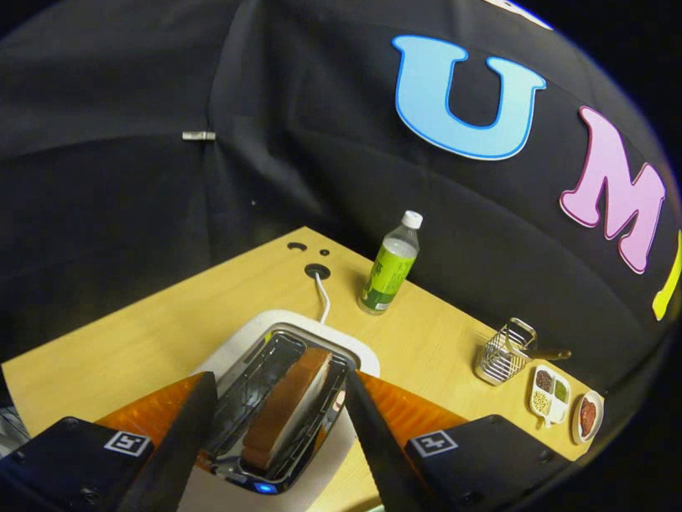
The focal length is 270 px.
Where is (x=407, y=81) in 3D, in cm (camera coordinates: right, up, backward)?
(16.8, 43.1, -47.3)

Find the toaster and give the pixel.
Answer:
(281, 509)

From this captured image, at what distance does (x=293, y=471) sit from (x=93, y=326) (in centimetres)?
41.2

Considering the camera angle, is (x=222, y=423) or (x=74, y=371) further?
(x=74, y=371)

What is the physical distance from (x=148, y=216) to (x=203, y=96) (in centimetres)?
42.0

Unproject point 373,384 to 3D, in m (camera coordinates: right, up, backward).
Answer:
(0.020, -0.074, -0.127)

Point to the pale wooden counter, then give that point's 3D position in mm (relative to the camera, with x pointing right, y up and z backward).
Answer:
[147, 342], at (-281, -147, -314)

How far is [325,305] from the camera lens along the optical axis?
1.637ft

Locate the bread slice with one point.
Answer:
(286, 408)

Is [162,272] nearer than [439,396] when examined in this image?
No

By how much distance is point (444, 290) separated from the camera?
2.135ft

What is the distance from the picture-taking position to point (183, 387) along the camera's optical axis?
102 mm

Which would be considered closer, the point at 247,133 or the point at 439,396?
the point at 439,396

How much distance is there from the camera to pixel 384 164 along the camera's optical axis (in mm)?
599

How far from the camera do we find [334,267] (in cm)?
62.5

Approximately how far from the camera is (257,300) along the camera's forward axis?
0.466 metres

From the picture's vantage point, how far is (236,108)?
2.061ft

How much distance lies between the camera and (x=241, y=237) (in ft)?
2.892

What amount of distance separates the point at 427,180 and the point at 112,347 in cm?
69.2

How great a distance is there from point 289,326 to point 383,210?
49.6 cm
